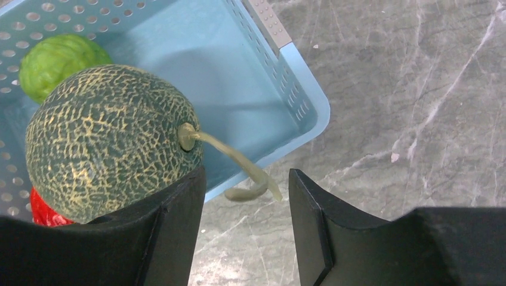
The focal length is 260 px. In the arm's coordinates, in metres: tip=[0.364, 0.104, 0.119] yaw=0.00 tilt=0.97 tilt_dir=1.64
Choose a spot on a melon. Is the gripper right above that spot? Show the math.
Melon: at (116, 137)
Going straight down, the gripper lands at: (252, 173)
Error right in the picture ≈ -0.075 m
Error up in the picture ≈ 0.022 m
Picture right, in the arm's axes = (cos(yaw), sin(yaw)) = (cos(0.00), sin(0.00)) = (1.000, 0.000)
Picture up, in the arm's axes = (-sin(yaw), cos(yaw)) = (0.000, 1.000)
Move = error right * picture right + error up * picture up = -0.075 * (1.000, 0.000) + 0.022 * (0.000, 1.000) = (-0.075, 0.022) m
Goal = tip + move = (0.364, 0.104) + (-0.075, 0.022) = (0.289, 0.126) m
Length of the move = sqrt((-0.075)^2 + 0.022^2) = 0.078 m
Lined up (within 0.02 m)? 0.078 >= 0.02, so no
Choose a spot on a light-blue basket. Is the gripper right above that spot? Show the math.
Light-blue basket: at (213, 44)
Going straight down, the gripper lands at: (252, 173)
Error right in the picture ≈ -0.052 m
Error up in the picture ≈ 0.131 m
Picture right, in the arm's axes = (cos(yaw), sin(yaw)) = (cos(0.00), sin(0.00)) = (1.000, 0.000)
Picture up, in the arm's axes = (-sin(yaw), cos(yaw)) = (0.000, 1.000)
Move = error right * picture right + error up * picture up = -0.052 * (1.000, 0.000) + 0.131 * (0.000, 1.000) = (-0.052, 0.131) m
Goal = tip + move = (0.364, 0.104) + (-0.052, 0.131) = (0.312, 0.235) m
Length of the move = sqrt((-0.052)^2 + 0.131^2) = 0.141 m
Lined up (within 0.02 m)? 0.141 >= 0.02, so no
